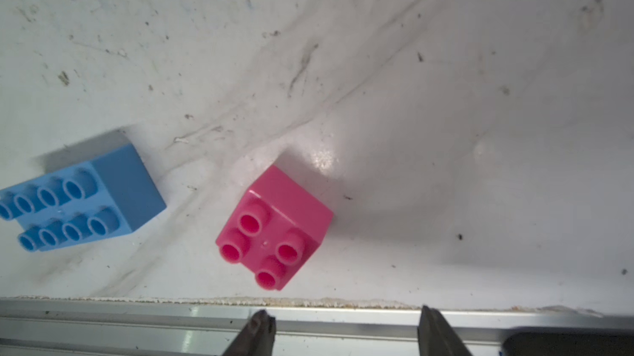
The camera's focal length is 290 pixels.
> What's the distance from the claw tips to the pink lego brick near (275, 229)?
~39 mm.
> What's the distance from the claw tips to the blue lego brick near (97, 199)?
~111 mm.
